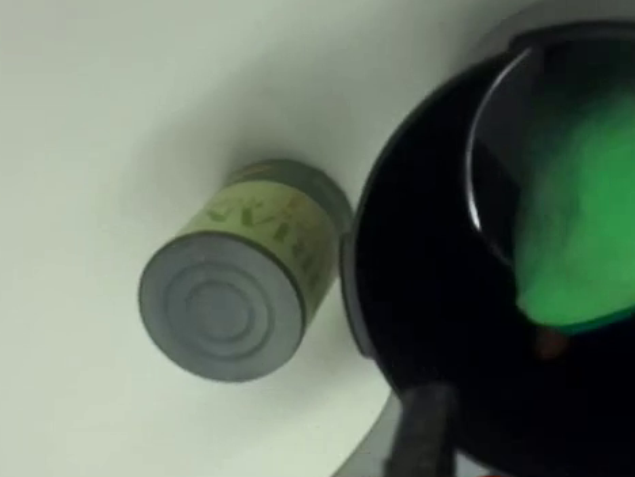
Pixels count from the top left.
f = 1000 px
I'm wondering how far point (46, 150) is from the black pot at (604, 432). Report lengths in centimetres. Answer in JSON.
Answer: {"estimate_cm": 19.2}
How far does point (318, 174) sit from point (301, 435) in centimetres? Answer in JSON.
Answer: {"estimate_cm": 9.7}
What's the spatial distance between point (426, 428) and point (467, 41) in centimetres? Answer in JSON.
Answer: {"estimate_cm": 17.1}
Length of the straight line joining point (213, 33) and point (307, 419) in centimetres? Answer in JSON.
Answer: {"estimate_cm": 13.2}
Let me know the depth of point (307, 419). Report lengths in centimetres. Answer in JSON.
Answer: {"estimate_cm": 34.9}
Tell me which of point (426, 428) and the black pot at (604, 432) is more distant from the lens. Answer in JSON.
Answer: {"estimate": "black pot at (604, 432)"}
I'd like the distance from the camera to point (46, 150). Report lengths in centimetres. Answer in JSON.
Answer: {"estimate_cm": 33.2}
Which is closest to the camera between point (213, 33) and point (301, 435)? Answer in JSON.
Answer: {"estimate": "point (213, 33)"}
